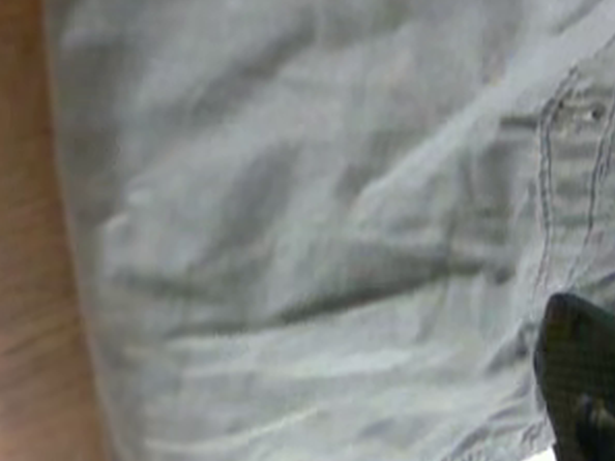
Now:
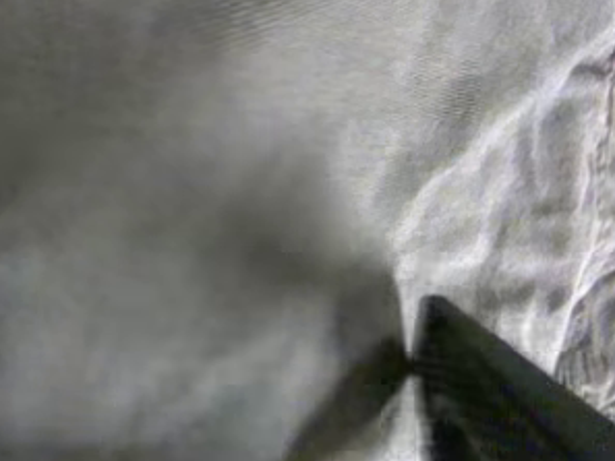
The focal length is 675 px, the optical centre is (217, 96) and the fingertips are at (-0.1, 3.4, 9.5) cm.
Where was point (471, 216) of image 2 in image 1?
[419, 214]
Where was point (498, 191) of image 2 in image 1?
[444, 200]
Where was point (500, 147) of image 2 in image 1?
[441, 172]
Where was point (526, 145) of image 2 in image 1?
[467, 171]
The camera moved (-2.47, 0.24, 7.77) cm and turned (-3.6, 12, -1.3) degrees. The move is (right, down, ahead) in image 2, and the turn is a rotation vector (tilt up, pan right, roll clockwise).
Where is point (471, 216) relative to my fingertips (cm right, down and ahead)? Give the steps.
Same point in image 1: (419, 214)
Lens distortion: small
With the camera's turn undone = (419, 214) rotated by (3.6, -12, 1.3) degrees = (269, 170)
Shift in x = 269 − 471 = -202 px
Pixels from centre = 269 − 217 = 52 px
Depth = (focal length × move right − pixels from centre × move ahead) / shift = (675 × (-2.47) − 52 × 7.77) / (-202) = (-1667.25 − 404.04) / (-202) = -2071.29 / (-202) = 10.3 cm
Right of the camera = (x − centre x) × depth / focal length = (471 − 217) × 10.3 / 675 = 3.9 cm
Down from the camera = (y − centre y) × depth / focal length = (216 − 96) × 10.3 / 675 = 1.8 cm
From the fingertips = (right, down, depth) − fingertips = (3.9, 1.8, 10.3) − (-0.1, 3.4, 9.5) = (4.0, -1.6, 0.8) cm
If I closed now, would that point be between the fingertips? maybe
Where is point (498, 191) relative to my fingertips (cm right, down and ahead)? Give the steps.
Same point in image 1: (444, 200)
Lens distortion: small
With the camera's turn undone = (444, 200) rotated by (3.6, -12, 1.3) degrees = (292, 156)
Shift in x = 292 − 498 = -206 px
Pixels from centre = 292 − 217 = 75 px
Depth = (focal length × move right − pixels from centre × move ahead) / shift = (675 × (-2.47) − 75 × 7.77) / (-206) = (-1667.25 − 582.75) / (-206) = -2250 / (-206) = 10.9 cm
Right of the camera = (x − centre x) × depth / focal length = (498 − 217) × 10.9 / 675 = 4.5 cm
Down from the camera = (y − centre y) × depth / focal length = (191 − 96) × 10.9 / 675 = 1.5 cm
From the fingertips = (right, down, depth) − fingertips = (4.5, 1.5, 10.9) − (-0.1, 3.4, 9.5) = (4.6, -1.9, 1.4) cm
If I closed now, would that point be between the fingertips? no
